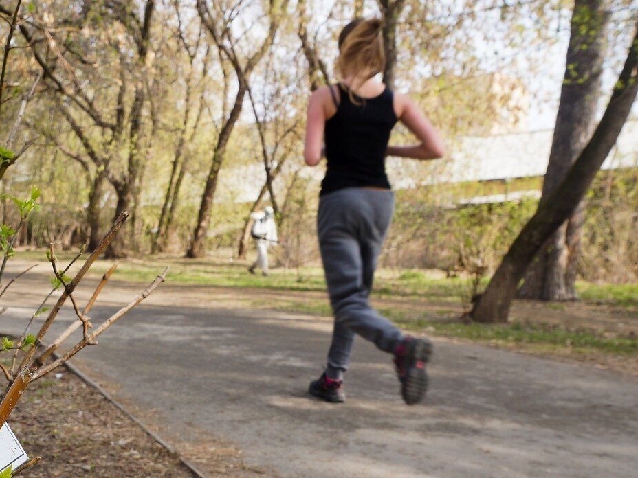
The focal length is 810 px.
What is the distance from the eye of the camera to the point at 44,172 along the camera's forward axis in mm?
28903

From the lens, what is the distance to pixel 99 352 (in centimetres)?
678

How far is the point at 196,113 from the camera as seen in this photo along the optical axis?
112 ft

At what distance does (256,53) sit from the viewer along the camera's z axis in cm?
2567

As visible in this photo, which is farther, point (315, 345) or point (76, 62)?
point (76, 62)

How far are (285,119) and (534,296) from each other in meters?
11.0

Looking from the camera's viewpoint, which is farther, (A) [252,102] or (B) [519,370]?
(A) [252,102]

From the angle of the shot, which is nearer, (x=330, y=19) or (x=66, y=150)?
(x=330, y=19)

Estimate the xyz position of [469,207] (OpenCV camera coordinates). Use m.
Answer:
(3.39, -0.72, 18.14)

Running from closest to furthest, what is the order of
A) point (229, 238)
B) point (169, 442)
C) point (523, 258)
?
point (169, 442) < point (523, 258) < point (229, 238)

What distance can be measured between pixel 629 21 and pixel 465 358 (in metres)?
5.19

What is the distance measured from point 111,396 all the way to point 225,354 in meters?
1.97

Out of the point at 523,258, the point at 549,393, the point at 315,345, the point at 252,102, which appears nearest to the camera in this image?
the point at 549,393

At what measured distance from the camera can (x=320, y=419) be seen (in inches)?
182

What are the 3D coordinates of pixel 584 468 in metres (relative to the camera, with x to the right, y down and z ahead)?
(1.27, 1.10, 3.86)

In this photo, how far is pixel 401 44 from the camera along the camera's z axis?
13.9 meters

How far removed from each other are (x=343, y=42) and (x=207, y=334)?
15.0 ft

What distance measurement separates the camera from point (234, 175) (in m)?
34.0

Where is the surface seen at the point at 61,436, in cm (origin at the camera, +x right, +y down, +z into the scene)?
(-128, 98, 400)

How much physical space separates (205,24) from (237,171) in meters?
13.8

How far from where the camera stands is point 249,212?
105 ft

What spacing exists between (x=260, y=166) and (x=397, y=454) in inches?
1066

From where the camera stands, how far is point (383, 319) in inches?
163
